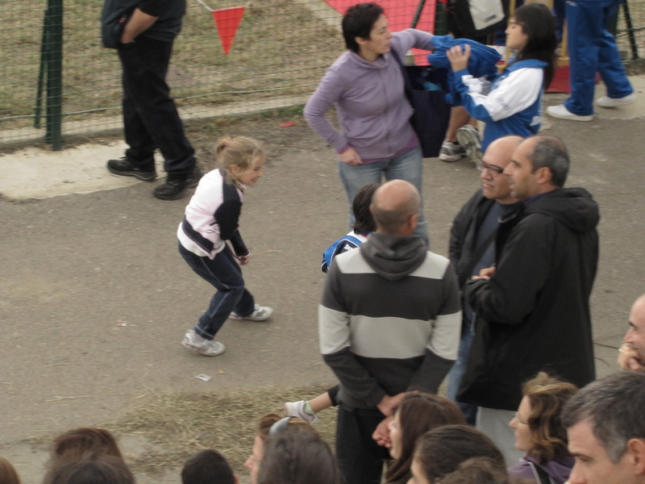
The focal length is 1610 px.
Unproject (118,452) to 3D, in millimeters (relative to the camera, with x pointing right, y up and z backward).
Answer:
(-695, -717, -5500)

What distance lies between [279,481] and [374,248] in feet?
5.28

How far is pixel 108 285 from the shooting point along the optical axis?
10547 millimetres

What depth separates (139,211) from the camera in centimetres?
1233

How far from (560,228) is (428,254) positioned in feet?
1.70

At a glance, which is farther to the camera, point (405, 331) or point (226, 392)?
point (226, 392)

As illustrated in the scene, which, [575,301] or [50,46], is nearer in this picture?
[575,301]

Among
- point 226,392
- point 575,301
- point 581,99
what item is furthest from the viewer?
point 581,99

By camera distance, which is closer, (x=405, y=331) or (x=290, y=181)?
(x=405, y=331)

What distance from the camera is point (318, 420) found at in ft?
25.9

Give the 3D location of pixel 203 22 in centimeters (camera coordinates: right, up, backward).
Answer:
(-148, 272, -2002)

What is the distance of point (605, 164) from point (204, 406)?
6524 millimetres

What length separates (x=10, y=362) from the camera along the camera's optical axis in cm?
907

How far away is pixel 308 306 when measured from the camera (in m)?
10.4

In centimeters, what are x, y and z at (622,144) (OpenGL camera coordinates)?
(275, 89, -1475)

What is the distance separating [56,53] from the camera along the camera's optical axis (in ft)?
45.0

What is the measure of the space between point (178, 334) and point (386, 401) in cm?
362

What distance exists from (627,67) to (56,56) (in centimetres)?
715

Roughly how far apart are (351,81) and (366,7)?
1.47 ft

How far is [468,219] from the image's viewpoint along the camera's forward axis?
7.32 m

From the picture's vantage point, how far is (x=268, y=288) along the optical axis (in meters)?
10.8

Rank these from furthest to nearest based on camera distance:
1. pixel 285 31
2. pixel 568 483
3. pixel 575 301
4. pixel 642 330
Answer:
pixel 285 31 → pixel 575 301 → pixel 642 330 → pixel 568 483

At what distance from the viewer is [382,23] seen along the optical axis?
351 inches
